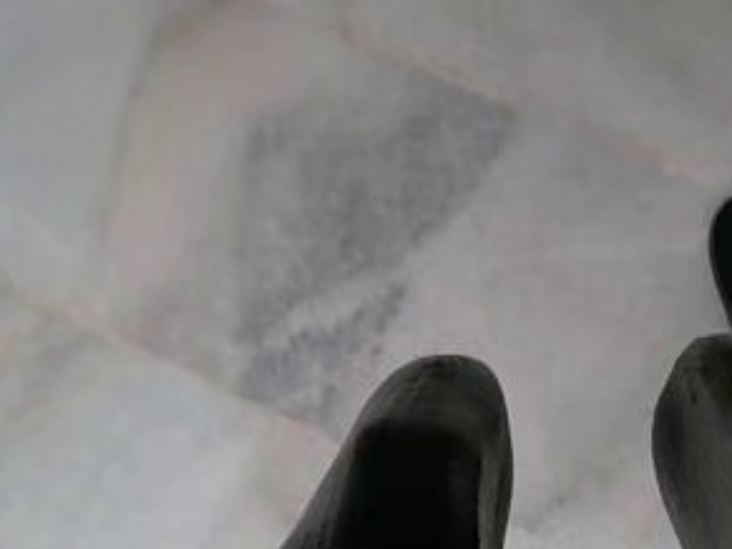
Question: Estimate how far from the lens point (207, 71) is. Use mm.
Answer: 721 millimetres.

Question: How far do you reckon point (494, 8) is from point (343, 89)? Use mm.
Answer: 113 millimetres.

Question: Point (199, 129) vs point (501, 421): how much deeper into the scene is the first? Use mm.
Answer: 634 millimetres.

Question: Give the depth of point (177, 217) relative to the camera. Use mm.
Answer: 735 millimetres.

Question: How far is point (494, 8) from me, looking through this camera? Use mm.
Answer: 657 millimetres.

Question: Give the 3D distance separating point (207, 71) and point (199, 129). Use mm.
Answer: 39 millimetres.

